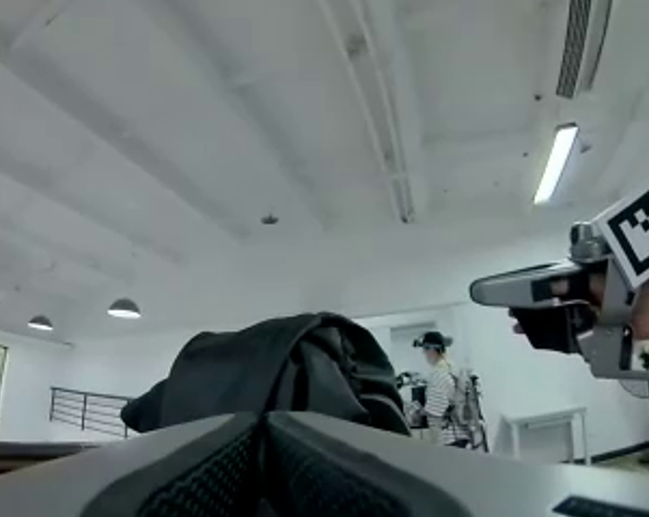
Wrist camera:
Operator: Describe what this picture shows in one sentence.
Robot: A low, upward-tilted view of a white room shows a crumpled black fabric item in front of gripper jaws, another gripper device with a black-and-white marker on the right, and a person in a striped top and dark cap in the background.
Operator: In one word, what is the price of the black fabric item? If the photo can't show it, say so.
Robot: Unknown
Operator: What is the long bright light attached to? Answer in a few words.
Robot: The white ceiling.
Operator: How far does the surface at (363, 52) lie from the point of view of this shot, in meters? Number only.
Robot: 2.29
Operator: Answer this for the image: the surface at (225, 287) closer to the camera than the clothing at (274, 360)? Yes or no?
Robot: No
Operator: What is the depth separation between the surface at (300, 373) and the surface at (31, 108), the farther of the two, in meters? Number only.
Robot: 1.98
